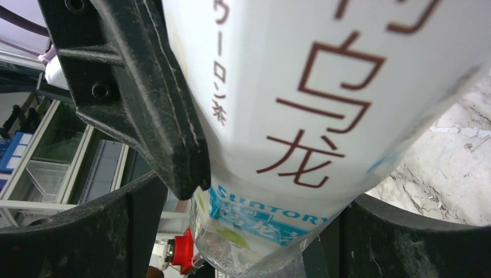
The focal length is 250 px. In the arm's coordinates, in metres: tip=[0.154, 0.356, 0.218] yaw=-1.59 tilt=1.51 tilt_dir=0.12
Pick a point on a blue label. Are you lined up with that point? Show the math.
Blue label: pixel (249, 218)
Where the gripper would land if lowered straight down: (449, 207)
Gap right in the image ~ 0.064 m, after correcting for the viewing angle (in raw pixels, the point is left of the landing spot)
Gap up in the image ~ -0.044 m
Image right, in the arm's axes = (cos(yaw), sin(yaw)) = (cos(-1.59), sin(-1.59)) = (-0.019, -1.000)
Image up, in the arm's axes = (-sin(yaw), cos(yaw)) = (1.000, -0.019)
Move = gap right * image right + gap up * image up = 0.064 * (-0.019, -1.000) + (-0.044) * (1.000, -0.019) = (-0.045, -0.063) m
Goal = tip + move = (0.154, 0.356) + (-0.045, -0.063) = (0.109, 0.293) m
Distance to move = sqrt((-0.045)**2 + (-0.063)**2) = 0.077 m
Lined up (within 0.02 m)? 0.077 >= 0.02, so no
